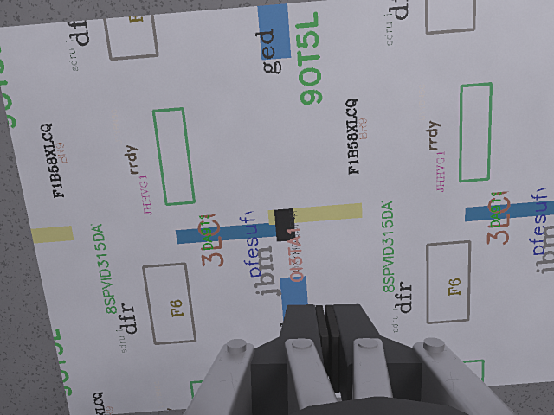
Camera-to-point (202,28) range (centimetres)? Write numbers in words.
Answer: Twenty-one centimetres.
Camera-to-point (387,258) range (centimetres)? Write numbers in words.
Answer: Twenty-four centimetres.
Camera-to-point (349,109) range (centimetres)? Write numbers in words.
Answer: Twenty-two centimetres.
Camera-to-point (165,340) range (centimetres)? Write numbers in words.
Answer: Twenty-five centimetres.
